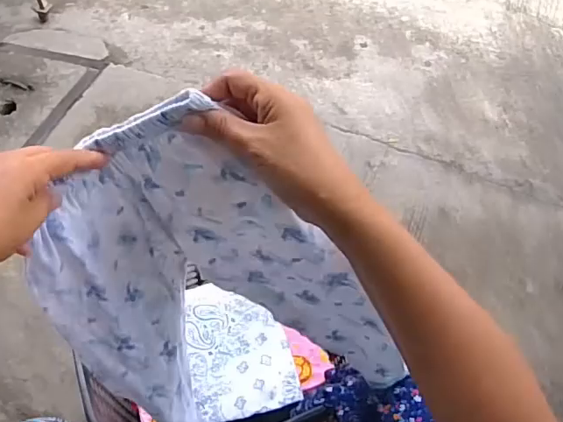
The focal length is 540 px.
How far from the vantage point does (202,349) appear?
33.26 inches

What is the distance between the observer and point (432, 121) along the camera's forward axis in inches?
60.18

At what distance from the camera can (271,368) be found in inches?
32.51

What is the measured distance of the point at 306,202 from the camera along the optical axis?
1.083 feet

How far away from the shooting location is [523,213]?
1.376 m

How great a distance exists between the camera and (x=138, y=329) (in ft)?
1.555

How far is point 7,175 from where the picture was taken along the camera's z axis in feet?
0.933

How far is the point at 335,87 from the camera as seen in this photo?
1.612 metres

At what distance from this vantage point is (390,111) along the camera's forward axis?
1.553 metres
